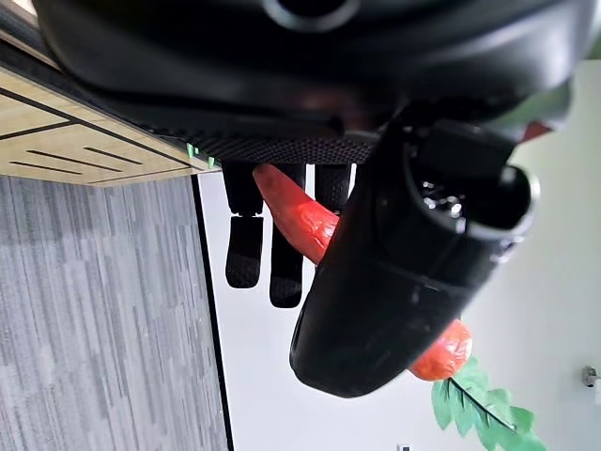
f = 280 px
Next: point (203,394) or point (400,292), which is closer to the camera?
point (400,292)
Next: point (201,420) or point (368,374), which is closer to the camera?
point (368,374)
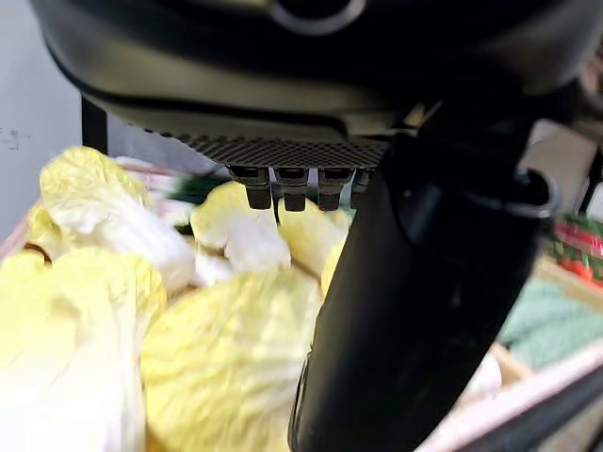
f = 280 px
Next: point (84,232) or point (93,304), which is closer to the camera?
point (93,304)
Next: point (531,400) or point (69,404), which is closer to the camera?
point (69,404)
